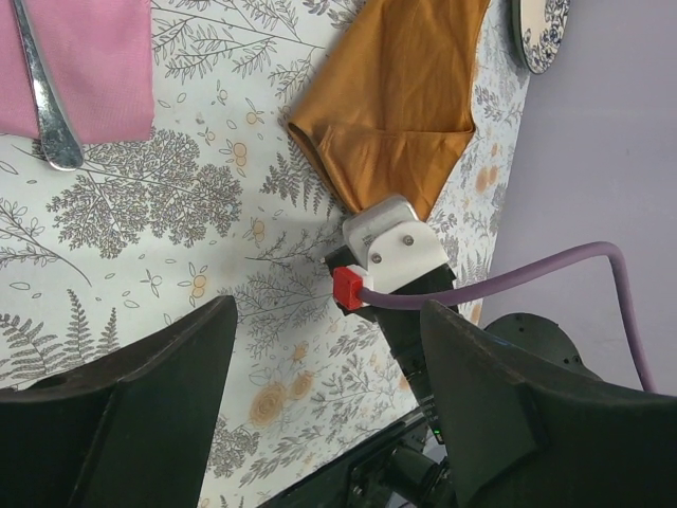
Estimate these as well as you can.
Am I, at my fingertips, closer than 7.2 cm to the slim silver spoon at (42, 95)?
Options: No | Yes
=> No
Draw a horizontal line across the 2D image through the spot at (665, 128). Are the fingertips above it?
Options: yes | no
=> no
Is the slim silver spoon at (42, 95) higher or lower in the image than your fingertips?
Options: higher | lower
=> higher
